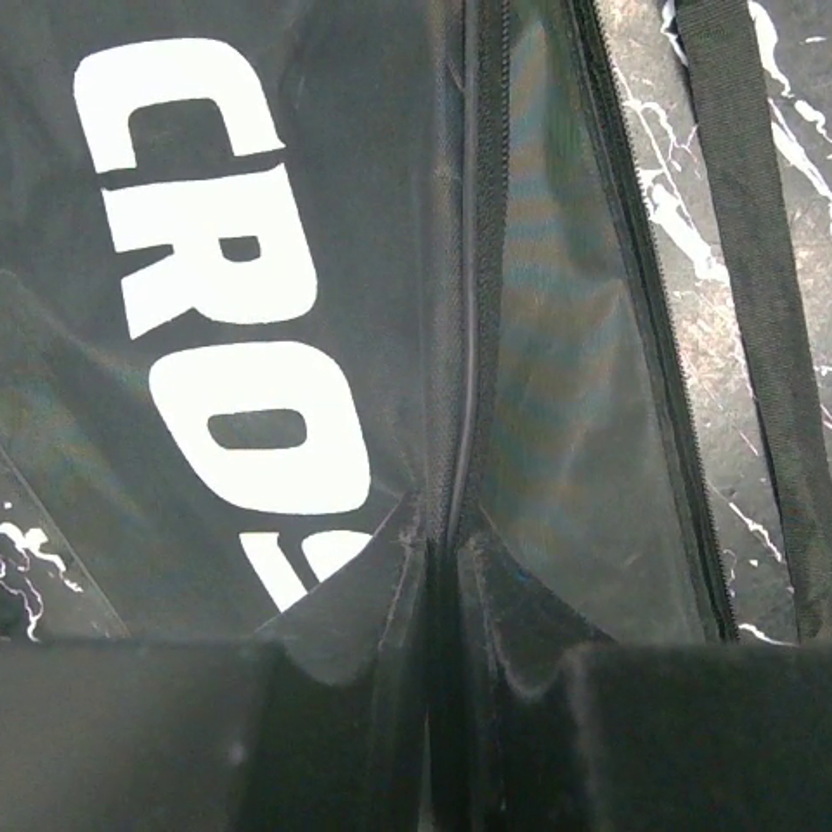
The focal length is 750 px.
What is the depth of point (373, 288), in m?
0.216
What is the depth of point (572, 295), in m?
0.208
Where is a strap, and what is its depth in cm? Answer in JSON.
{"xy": [718, 39], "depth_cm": 19.5}
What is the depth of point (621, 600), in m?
0.227
